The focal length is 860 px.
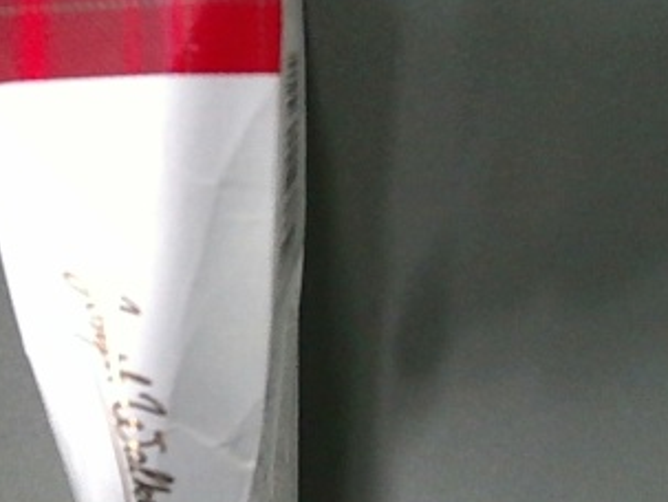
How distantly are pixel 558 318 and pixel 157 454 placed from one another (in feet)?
0.429

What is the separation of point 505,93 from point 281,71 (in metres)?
0.111

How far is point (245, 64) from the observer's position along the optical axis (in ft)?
0.294

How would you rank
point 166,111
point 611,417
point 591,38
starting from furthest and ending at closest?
1. point 611,417
2. point 591,38
3. point 166,111

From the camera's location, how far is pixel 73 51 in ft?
0.299

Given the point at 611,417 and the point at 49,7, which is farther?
the point at 611,417

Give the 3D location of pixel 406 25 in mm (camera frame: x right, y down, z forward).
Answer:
(16, -50, 194)

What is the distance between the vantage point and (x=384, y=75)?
19.6cm

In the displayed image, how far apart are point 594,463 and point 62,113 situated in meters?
0.172

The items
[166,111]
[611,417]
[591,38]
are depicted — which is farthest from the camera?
[611,417]

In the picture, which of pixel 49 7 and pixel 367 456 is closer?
pixel 49 7

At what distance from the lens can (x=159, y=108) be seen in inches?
3.53

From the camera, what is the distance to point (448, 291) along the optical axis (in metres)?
0.208

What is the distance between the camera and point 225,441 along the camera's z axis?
0.348ft

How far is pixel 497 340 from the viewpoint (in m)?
0.211

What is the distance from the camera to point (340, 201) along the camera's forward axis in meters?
0.203

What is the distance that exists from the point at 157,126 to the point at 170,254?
15mm

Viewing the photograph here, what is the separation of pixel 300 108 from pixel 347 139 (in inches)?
0.69

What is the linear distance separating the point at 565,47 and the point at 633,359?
0.076 m

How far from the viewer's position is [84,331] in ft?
0.321

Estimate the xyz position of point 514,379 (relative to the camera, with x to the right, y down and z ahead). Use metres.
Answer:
(0.044, 0.032, 0.213)

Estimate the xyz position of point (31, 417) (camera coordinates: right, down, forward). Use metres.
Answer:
(-0.080, 0.044, 0.219)

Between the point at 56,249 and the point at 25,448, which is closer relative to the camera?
the point at 56,249
